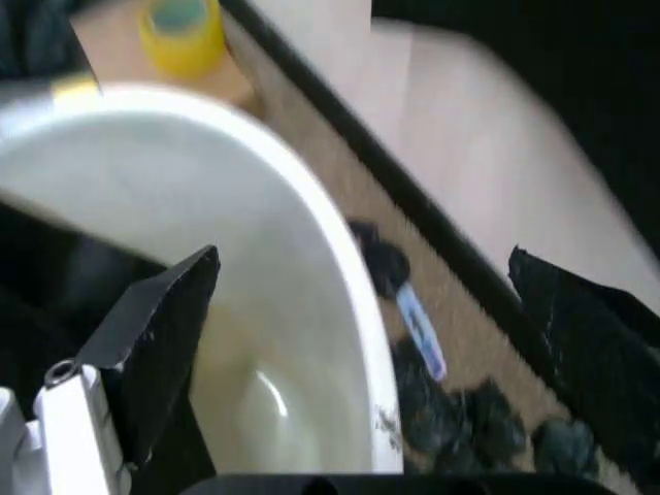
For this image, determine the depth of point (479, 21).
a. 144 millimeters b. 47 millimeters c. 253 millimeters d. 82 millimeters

c.

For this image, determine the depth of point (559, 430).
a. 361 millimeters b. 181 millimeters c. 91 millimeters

a.

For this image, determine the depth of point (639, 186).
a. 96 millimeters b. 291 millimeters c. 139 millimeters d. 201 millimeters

d.

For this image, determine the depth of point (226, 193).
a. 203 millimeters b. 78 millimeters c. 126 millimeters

a.

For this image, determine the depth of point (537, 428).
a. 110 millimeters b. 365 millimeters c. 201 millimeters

b.

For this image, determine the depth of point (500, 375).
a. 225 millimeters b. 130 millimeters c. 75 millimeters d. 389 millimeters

d.

